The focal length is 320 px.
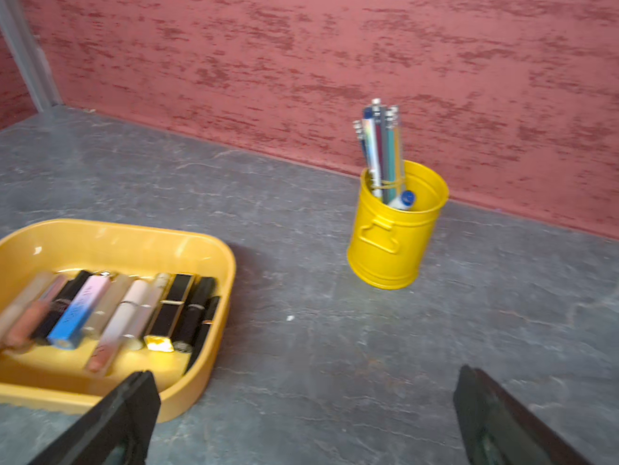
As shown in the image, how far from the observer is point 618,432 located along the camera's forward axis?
0.30 metres

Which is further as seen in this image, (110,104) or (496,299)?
(110,104)

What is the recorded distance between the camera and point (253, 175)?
1.773 ft

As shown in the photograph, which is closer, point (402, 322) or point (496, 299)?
point (402, 322)

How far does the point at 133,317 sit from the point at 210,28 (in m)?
0.44

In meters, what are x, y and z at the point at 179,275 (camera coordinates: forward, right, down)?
(0.355, -0.145, 0.043)

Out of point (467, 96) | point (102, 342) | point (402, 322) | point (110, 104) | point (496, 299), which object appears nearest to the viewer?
point (102, 342)

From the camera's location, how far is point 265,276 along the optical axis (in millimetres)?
396

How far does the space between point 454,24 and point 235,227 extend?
15.40 inches

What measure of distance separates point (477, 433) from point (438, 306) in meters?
0.31

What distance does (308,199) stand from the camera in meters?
0.51

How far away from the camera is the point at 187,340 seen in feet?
1.02

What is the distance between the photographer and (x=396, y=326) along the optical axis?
363 mm

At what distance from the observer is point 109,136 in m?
0.60

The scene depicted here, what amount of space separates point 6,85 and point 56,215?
42.0 centimetres

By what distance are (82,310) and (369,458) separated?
0.978 ft

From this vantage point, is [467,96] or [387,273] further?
[467,96]

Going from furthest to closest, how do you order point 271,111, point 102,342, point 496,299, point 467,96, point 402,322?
point 271,111
point 467,96
point 496,299
point 402,322
point 102,342

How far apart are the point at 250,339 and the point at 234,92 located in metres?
0.42

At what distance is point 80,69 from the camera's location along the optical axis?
0.64 metres

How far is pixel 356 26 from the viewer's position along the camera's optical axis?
44.2 cm

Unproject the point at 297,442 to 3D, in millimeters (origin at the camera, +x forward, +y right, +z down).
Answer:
(280, -11, 163)

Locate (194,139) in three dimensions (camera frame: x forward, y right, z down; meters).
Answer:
(0.609, -0.226, -0.172)
